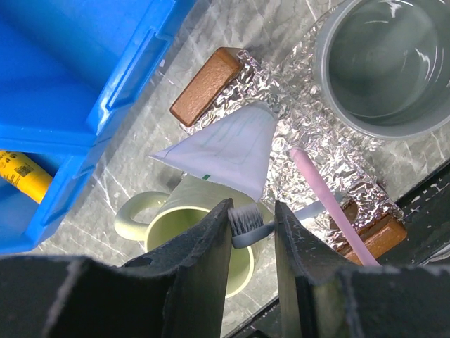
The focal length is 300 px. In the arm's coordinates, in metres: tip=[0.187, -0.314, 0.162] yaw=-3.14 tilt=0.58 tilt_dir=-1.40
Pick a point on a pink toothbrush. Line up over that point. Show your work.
Pink toothbrush: pixel (305, 165)
Going straight down, the gripper lands at: (253, 206)
Error right in the image ≈ 0.026 m
Error up in the image ≈ -0.002 m
Image right, in the arm's axes = (cos(yaw), sin(yaw)) = (cos(-3.14), sin(-3.14)) = (-1.000, -0.002)
Image up, in the arm's axes = (-sin(yaw), cos(yaw)) = (0.002, -1.000)
Move = error right × image right + error up × image up = 0.026 × (-1.000, -0.002) + (-0.002) × (0.002, -1.000) = (-0.026, 0.002) m
Target = tip + move = (0.187, -0.314) + (-0.026, 0.002) = (0.161, -0.312) m
Length of the move = √((-0.026)² + 0.002²) = 0.026 m
Already lined up (within 0.02 m)? 0.026 ≥ 0.02, so no
